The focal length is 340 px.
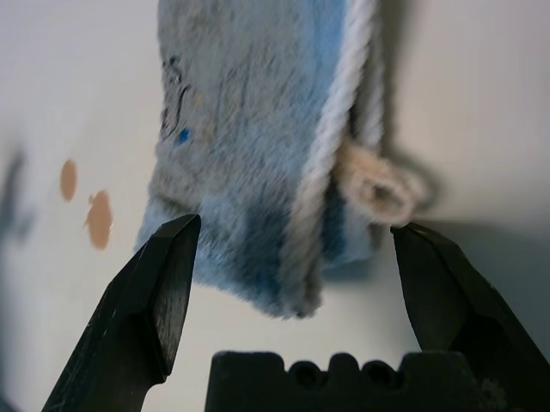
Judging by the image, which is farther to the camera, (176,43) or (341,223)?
(176,43)

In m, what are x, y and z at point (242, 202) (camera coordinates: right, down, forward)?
(-0.011, -0.001, 0.137)

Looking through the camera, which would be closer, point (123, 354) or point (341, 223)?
point (123, 354)

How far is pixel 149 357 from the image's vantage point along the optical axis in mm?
83

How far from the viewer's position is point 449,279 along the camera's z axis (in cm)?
8.8

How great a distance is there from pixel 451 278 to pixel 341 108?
0.200 ft

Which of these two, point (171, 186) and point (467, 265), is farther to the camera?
point (171, 186)

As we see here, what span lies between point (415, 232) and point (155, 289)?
8.0 centimetres

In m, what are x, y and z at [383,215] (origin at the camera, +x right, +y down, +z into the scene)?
(0.037, 0.003, 0.111)

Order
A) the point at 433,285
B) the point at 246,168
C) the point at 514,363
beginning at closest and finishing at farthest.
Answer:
1. the point at 514,363
2. the point at 433,285
3. the point at 246,168

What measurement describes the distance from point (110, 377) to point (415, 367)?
0.058 meters

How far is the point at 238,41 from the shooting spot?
0.498ft

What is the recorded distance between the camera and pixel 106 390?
6.4cm

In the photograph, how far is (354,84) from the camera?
112mm

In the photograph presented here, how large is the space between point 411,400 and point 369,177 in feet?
0.227

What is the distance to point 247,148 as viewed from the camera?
0.140 meters

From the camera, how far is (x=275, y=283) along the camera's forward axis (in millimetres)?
126

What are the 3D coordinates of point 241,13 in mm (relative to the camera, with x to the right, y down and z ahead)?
(-13, -87, 152)

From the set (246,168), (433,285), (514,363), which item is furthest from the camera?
(246,168)

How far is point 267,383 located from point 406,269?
7.1 cm

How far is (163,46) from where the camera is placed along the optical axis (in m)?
0.180

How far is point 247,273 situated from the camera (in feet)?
0.435

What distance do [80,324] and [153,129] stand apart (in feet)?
0.634
